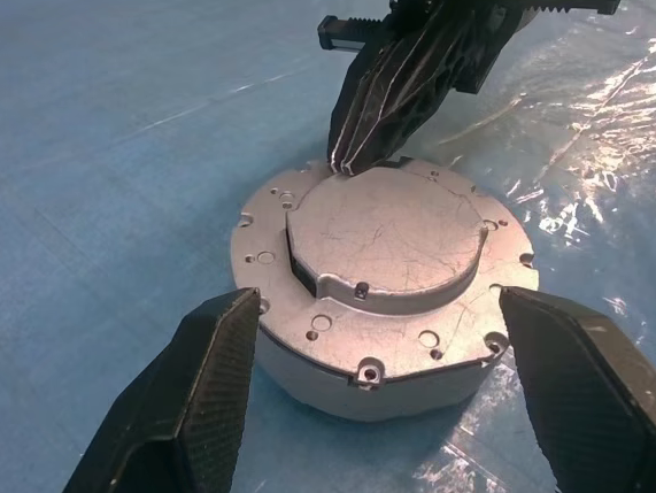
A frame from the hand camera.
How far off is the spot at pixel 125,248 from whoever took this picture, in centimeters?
~19.1 cm
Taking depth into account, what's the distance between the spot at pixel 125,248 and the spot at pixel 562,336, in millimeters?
~171 mm
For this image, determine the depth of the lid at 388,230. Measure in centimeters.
~13.0 cm
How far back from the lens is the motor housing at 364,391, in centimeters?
~11.0 cm
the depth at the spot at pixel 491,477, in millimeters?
~132 mm
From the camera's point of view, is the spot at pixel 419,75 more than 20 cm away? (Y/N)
N
